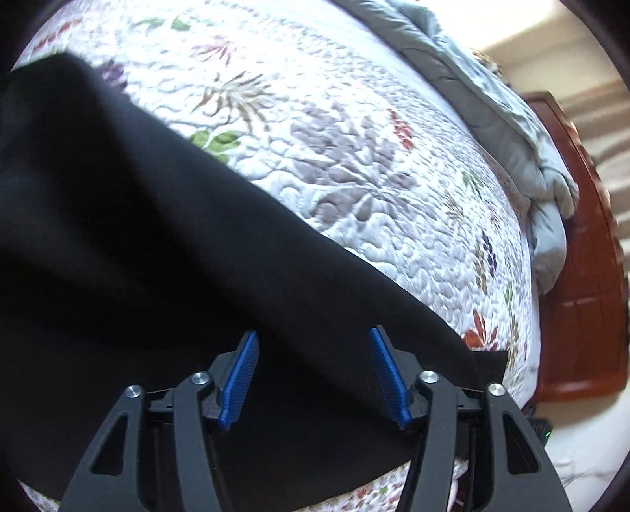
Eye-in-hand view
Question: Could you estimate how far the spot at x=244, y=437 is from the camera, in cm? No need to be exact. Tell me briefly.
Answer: Measured from the camera, the spot at x=244, y=437 is 11 cm away.

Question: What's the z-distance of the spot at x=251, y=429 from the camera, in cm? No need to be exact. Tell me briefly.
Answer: The spot at x=251, y=429 has a depth from the camera of 11 cm.

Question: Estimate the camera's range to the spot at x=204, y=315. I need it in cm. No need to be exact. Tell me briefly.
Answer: Measured from the camera, the spot at x=204, y=315 is 11 cm away.

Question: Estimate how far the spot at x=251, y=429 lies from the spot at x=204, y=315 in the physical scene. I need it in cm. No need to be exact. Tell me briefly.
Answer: The spot at x=204, y=315 and the spot at x=251, y=429 sit about 7 cm from each other.

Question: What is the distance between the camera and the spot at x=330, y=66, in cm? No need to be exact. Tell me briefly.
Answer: The spot at x=330, y=66 has a depth from the camera of 24 cm.

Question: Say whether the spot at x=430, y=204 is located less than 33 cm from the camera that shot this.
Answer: yes

